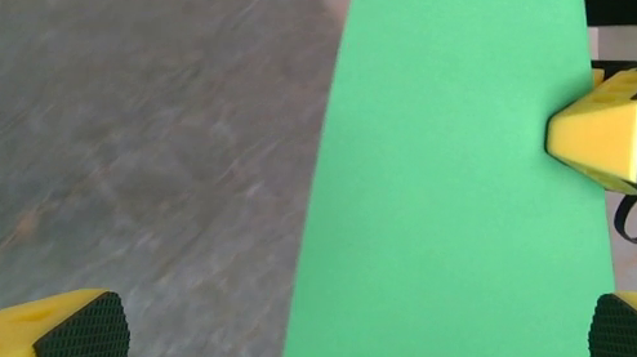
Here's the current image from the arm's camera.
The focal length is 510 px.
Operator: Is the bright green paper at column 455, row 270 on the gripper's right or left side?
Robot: Easy: right.
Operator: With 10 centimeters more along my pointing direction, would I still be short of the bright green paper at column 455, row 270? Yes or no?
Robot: no
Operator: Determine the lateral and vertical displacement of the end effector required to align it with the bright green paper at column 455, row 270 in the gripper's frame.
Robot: Shift 3.5 centimeters right and 5.3 centimeters down.
